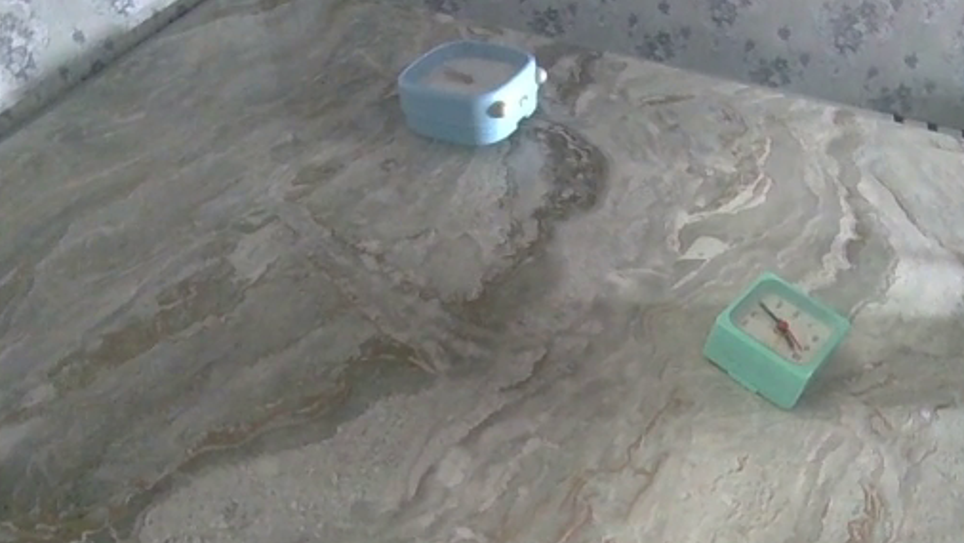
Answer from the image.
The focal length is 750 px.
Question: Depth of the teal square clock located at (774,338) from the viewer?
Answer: 42.1 cm

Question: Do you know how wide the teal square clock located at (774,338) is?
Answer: 6.0 cm

